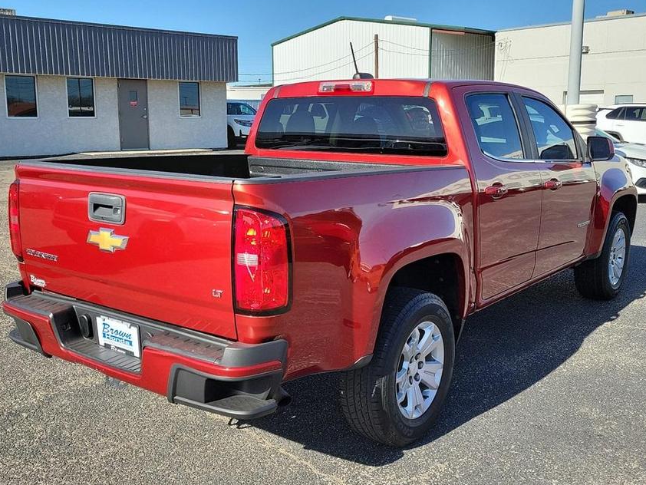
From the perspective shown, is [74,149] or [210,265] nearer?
[210,265]

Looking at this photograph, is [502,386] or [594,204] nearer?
[502,386]

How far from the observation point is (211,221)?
269cm

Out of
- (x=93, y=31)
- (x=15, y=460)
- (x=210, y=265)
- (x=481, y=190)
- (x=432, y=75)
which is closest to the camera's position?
(x=210, y=265)

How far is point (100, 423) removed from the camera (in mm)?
3637

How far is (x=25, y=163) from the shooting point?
11.7 feet

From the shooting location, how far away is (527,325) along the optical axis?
5.43 m

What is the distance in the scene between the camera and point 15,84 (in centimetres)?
2172

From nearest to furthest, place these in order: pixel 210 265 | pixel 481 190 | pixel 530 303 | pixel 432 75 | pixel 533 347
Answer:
pixel 210 265
pixel 481 190
pixel 533 347
pixel 530 303
pixel 432 75

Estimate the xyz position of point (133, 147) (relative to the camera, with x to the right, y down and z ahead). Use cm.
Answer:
(-695, -348, 2462)

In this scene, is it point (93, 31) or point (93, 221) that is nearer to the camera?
point (93, 221)

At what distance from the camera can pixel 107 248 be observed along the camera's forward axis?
306cm

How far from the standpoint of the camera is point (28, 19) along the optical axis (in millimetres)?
21221

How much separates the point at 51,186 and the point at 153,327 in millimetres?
962

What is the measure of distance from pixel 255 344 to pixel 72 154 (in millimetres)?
22059

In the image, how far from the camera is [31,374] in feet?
14.0

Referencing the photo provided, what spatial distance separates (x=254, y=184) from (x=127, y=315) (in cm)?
99

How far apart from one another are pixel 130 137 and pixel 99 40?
357cm

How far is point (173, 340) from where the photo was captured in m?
2.85

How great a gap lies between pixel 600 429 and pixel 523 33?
33797mm

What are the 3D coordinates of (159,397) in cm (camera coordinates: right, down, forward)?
(-97, 93, 399)

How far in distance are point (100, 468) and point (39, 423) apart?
643 mm

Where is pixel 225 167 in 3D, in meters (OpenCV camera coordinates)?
(-0.73, -0.56, 5.02)
